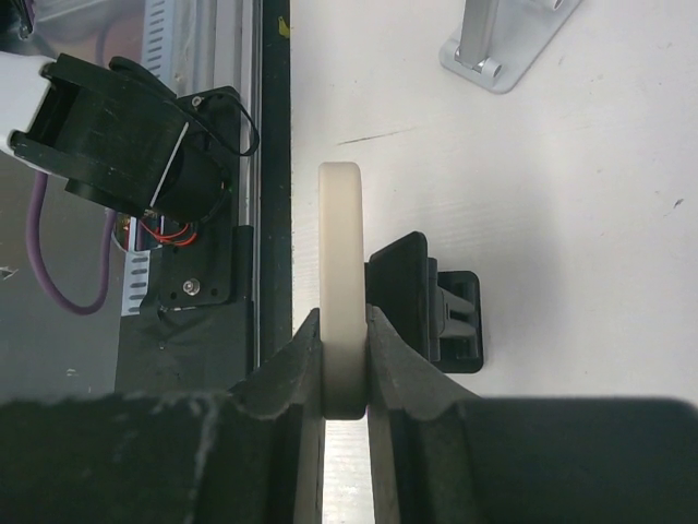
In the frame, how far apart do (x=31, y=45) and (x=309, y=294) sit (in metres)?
0.47

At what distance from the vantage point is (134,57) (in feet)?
1.45

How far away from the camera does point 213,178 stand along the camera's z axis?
0.34 metres

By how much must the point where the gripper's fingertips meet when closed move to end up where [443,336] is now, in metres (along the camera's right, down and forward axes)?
(0.049, 0.018, 0.069)

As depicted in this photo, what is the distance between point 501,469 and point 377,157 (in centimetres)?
32.7

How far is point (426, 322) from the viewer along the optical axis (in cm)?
18.6

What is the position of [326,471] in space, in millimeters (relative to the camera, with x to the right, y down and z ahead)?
(-17, 147, 307)

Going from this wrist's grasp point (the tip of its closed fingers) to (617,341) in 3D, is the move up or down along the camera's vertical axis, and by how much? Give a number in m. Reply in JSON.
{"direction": "down", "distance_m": 0.029}

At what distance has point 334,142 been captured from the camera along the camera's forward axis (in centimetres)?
35.5

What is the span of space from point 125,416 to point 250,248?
0.33m

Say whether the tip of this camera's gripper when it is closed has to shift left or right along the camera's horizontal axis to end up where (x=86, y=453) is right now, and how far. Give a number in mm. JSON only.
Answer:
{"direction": "left", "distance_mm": 18}

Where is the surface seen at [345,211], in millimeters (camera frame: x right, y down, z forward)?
(-1, -15, 113)

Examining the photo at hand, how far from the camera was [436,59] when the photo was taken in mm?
342

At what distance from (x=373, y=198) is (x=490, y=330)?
132 mm

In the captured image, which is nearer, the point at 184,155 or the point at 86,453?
the point at 86,453

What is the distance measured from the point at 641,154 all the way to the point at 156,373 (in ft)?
1.33

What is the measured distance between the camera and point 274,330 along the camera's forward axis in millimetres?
343

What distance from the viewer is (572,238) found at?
0.944 ft

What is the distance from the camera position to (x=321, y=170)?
116 millimetres

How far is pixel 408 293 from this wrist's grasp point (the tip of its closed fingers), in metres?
0.05

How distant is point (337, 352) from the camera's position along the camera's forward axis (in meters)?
0.11

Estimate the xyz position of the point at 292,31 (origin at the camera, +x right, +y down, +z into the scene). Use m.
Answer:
(-0.053, -0.218, 0.390)

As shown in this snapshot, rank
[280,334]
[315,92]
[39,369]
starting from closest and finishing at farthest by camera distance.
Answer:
1. [280,334]
2. [315,92]
3. [39,369]

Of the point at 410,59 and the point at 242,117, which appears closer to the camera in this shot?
the point at 410,59

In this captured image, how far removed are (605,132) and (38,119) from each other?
0.36 metres

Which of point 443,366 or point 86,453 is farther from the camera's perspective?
point 443,366

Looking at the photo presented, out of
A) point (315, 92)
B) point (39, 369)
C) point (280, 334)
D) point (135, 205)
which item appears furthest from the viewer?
point (39, 369)
